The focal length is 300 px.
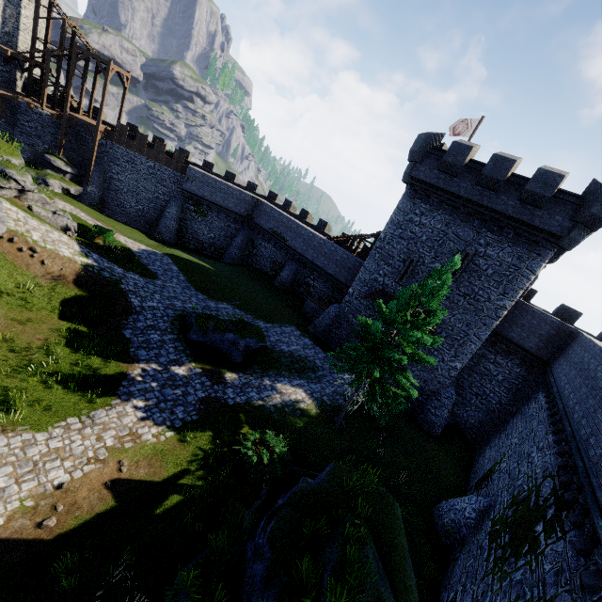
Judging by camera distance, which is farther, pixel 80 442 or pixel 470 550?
pixel 470 550

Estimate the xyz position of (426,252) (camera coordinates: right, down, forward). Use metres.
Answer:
(8.78, -3.39, 21.05)

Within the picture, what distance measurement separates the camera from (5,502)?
26.9 ft

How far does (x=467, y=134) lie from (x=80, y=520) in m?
32.1

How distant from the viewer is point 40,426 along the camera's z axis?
403 inches

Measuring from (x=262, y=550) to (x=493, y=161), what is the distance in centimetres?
2168

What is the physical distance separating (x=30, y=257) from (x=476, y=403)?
28706 mm

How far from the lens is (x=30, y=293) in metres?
14.2

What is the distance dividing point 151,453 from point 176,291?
12.4 metres

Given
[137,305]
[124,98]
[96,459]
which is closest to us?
[96,459]

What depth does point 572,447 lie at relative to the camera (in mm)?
9602

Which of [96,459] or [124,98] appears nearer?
[96,459]

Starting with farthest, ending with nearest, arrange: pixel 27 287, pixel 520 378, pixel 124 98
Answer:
pixel 124 98, pixel 520 378, pixel 27 287

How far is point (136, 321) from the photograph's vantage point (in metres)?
16.6

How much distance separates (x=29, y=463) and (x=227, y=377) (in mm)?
8238

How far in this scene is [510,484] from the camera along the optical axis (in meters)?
13.0

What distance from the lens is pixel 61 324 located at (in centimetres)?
1417

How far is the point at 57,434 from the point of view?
33.6 ft

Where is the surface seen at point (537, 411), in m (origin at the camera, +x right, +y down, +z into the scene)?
(13.05, 6.10, 16.61)

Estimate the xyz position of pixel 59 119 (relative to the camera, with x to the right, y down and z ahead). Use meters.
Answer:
(-24.17, -18.14, 30.16)

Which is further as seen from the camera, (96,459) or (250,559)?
(96,459)

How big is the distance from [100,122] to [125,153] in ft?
10.7

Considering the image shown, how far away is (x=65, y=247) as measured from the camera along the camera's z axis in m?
16.2
